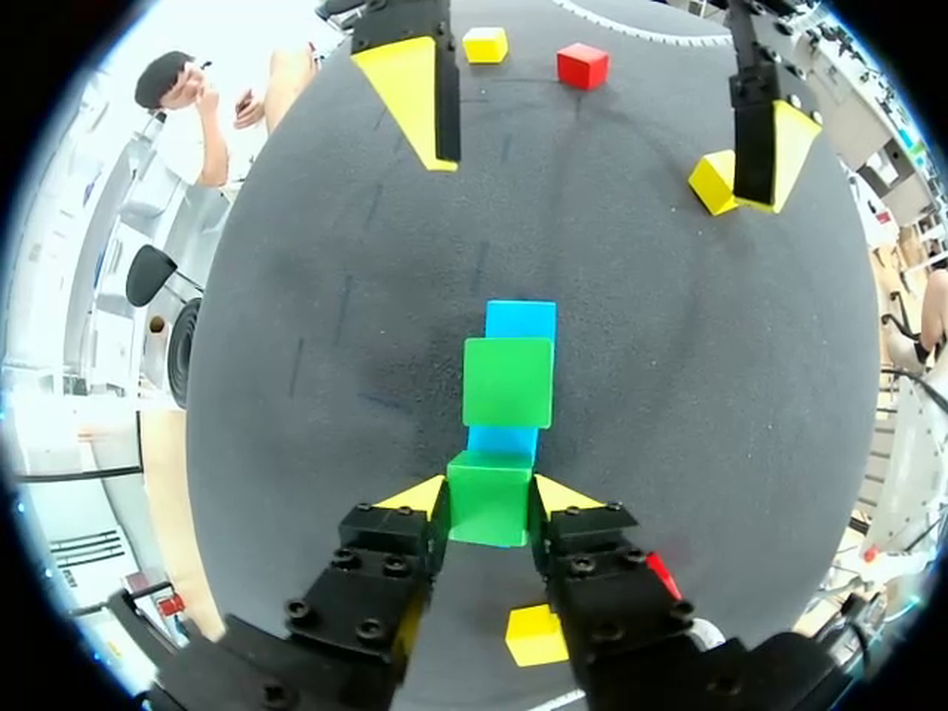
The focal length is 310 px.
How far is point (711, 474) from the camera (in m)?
0.140
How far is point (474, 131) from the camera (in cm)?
18.0
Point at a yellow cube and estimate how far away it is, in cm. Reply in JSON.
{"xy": [713, 177], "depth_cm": 12.6}
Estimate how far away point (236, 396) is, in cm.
19.9
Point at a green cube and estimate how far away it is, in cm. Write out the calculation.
Pixel: (508, 371)
Edges: (464, 380), (552, 383)
Size in pixels = sqrt((552 - 464)^2 + (383 - 380)^2) = 88 px
Real size: about 3.0 cm
Distance = focal length * real size / size in pixels = 310 * 3.0 / 88 = 10.6 cm
